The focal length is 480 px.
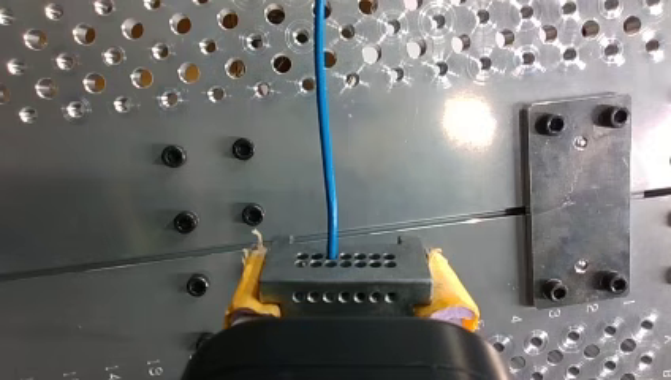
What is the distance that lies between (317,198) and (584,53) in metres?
0.14

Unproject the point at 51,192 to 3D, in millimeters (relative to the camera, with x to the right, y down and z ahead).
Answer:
(-126, -5, 211)

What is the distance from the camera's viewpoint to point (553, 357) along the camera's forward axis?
0.814 feet

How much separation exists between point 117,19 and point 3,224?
0.10 m

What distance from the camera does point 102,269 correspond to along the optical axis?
22.0cm

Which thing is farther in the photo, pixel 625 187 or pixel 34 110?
pixel 625 187

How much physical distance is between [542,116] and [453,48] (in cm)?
5.1

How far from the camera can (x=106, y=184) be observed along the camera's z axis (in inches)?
8.38

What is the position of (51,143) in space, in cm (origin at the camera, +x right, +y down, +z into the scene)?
(-12.4, -2.6, 20.8)

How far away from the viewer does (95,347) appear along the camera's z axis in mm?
227

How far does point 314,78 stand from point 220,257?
0.304 ft

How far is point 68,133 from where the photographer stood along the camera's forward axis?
0.21m

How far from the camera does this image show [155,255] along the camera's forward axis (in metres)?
0.22

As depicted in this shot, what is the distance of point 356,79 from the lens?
21.3cm

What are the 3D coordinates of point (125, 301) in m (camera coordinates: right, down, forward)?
(-0.099, 0.046, 0.224)

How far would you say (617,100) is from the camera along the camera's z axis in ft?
0.72

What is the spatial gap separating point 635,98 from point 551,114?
45mm

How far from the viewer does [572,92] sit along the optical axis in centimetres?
22.2

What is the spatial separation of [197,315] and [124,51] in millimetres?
123
